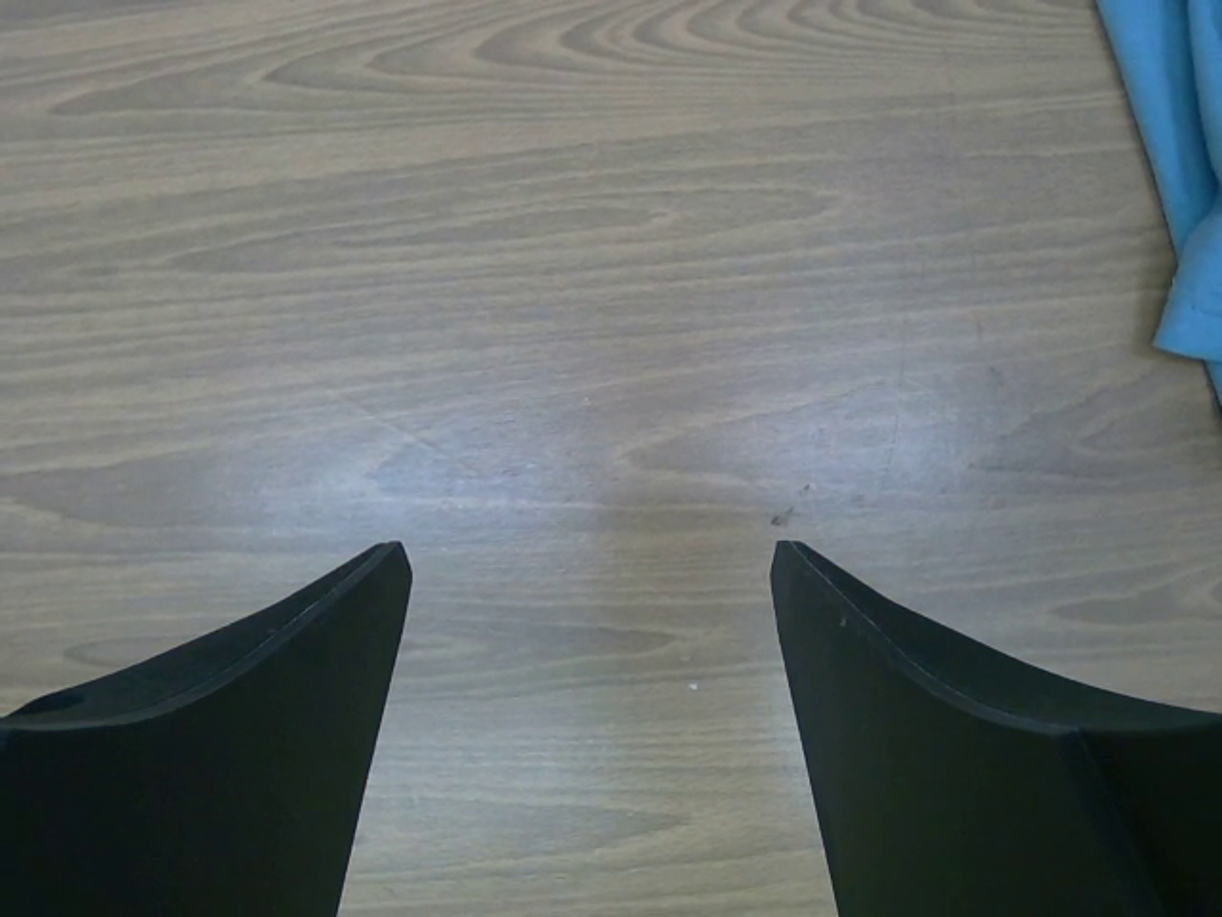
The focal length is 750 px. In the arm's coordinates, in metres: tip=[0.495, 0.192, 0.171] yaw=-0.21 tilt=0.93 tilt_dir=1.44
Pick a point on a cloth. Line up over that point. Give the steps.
Cloth: at (1165, 39)
Where the gripper would land: (640, 530)
Gap right in the picture ~ 0.194 m
Gap up in the picture ~ 0.178 m
Picture right, in the arm's axes = (cos(yaw), sin(yaw)) = (cos(-0.21), sin(-0.21)) = (0.978, -0.208)
Picture up, in the arm's axes = (-sin(yaw), cos(yaw)) = (0.208, 0.978)
Move = gap right * picture right + gap up * picture up = 0.194 * (0.978, -0.208) + 0.178 * (0.208, 0.978) = (0.227, 0.134) m
Goal = tip + move = (0.495, 0.192) + (0.227, 0.134) = (0.722, 0.326) m
Length of the move = sqrt(0.227**2 + 0.134**2) = 0.264 m
Lined up before the move (within 0.02 m)? 0.264 >= 0.02, so no
